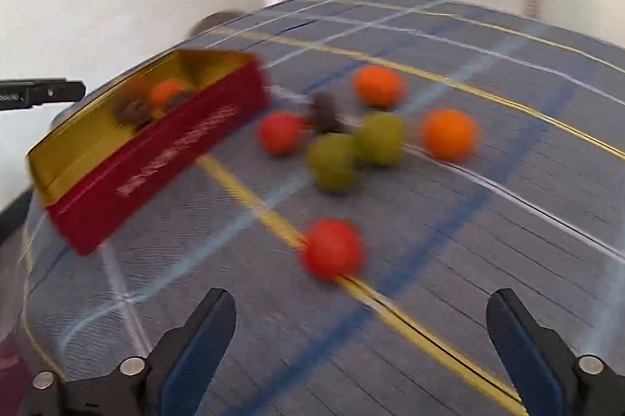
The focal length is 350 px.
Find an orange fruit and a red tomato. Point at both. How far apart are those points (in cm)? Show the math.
Orange fruit: pixel (449, 131), depth ≈ 22.3 cm
Red tomato: pixel (332, 252), depth ≈ 16.8 cm
Offset across the image ≈ 10.0 cm
Depth offset = 22.3 - 16.8 = 5.5 cm
Straight-line distance = √(offset across the image² + depth offset²) = √(10.0² + 5.5²) = 11.4 cm
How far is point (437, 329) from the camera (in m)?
0.155
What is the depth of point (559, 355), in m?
0.069
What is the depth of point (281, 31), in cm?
51.4
